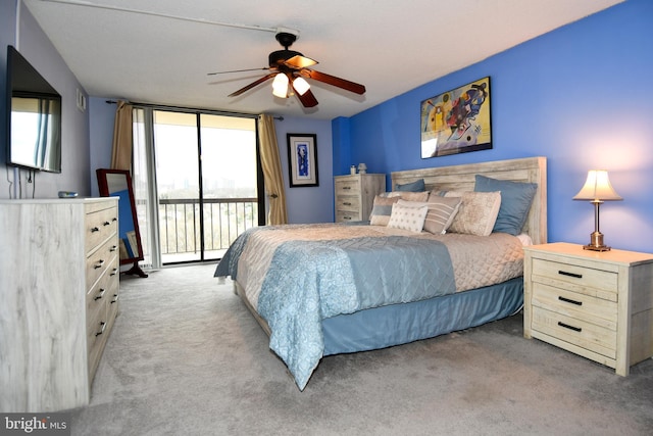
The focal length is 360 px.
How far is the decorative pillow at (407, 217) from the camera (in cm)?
323.6
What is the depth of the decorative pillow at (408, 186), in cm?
411.7
